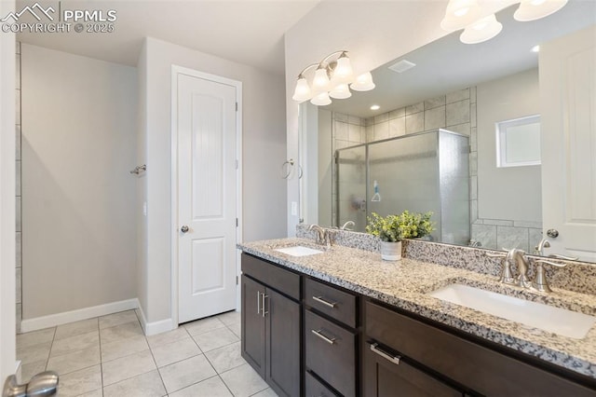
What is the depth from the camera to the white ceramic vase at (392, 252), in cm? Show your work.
Edge pixels: (380, 251), (402, 251)
Physical size parallel to the image plane ≈ 12.0 cm
Size in pixels = 402 - 380 = 22 px
Focal length ≈ 280 px
Depth = focal length · physical size / size in pixels = 280 · 12.0 / 22 = 152.7 cm
